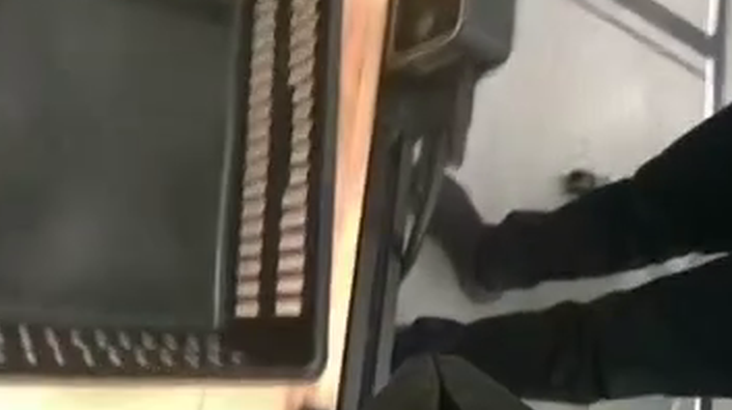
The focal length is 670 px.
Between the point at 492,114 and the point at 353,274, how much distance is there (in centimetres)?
123.9

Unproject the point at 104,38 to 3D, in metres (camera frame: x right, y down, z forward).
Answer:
(-0.088, -0.056, 0.232)

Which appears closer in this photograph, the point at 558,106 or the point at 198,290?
the point at 198,290

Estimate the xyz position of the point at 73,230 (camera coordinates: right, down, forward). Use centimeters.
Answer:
(-9.3, 0.9, 21.5)

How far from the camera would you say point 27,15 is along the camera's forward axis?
220mm

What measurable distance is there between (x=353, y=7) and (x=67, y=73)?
0.118 meters

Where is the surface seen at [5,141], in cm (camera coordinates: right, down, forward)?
(-11.1, -1.9, 21.0)

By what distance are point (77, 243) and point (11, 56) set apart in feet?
0.202

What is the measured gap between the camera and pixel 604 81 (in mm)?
1664

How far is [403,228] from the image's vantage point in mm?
281

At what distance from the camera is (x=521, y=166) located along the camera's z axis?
1475 millimetres

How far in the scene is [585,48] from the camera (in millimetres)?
1647

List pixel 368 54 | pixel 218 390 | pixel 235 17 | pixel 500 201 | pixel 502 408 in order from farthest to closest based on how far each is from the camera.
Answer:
pixel 500 201
pixel 368 54
pixel 235 17
pixel 218 390
pixel 502 408

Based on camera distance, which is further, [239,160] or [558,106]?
[558,106]

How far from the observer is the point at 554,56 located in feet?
5.202

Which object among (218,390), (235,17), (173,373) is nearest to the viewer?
(173,373)

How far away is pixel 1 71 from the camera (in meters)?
0.213

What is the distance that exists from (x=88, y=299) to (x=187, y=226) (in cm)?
4.1

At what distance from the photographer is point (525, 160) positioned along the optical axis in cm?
148.5

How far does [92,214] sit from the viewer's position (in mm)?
219

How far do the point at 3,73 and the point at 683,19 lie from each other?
198.5 cm

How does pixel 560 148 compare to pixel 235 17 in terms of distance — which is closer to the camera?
pixel 235 17
